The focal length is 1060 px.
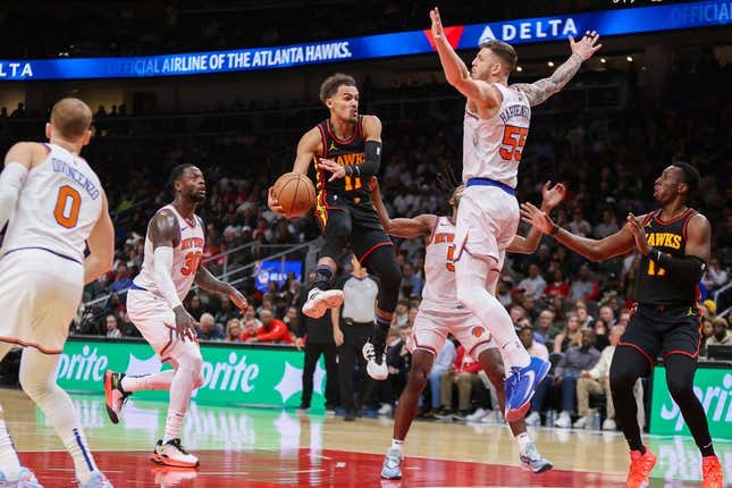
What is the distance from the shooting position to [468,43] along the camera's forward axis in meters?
22.9

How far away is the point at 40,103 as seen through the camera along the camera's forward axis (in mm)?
33844

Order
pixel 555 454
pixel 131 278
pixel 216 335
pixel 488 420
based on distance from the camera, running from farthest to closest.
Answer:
pixel 131 278, pixel 216 335, pixel 488 420, pixel 555 454

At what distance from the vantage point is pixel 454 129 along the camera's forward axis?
2489 centimetres

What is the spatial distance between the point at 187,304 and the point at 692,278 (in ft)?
44.8

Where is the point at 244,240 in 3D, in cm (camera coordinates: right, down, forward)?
(-269, -9, 2345)

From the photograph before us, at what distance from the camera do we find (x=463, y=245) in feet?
23.0

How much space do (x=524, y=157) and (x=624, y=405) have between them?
51.3 feet

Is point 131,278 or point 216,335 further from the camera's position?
point 131,278

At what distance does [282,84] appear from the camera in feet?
101

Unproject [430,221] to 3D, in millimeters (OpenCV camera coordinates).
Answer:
(527, -180, 8648)

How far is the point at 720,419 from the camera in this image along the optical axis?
510 inches

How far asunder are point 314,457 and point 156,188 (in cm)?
2075

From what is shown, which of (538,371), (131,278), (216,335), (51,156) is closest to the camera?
(51,156)

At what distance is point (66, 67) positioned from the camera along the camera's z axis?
99.5 feet

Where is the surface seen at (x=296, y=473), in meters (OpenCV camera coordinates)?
(-0.51, 1.69, 7.82)

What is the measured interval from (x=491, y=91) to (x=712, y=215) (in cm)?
1311

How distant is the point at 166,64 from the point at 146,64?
67 centimetres

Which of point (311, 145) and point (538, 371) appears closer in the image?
point (538, 371)

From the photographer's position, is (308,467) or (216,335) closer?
(308,467)

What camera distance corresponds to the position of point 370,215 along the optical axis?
8336 mm

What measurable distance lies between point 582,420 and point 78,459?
941 cm

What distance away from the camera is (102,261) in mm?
6113
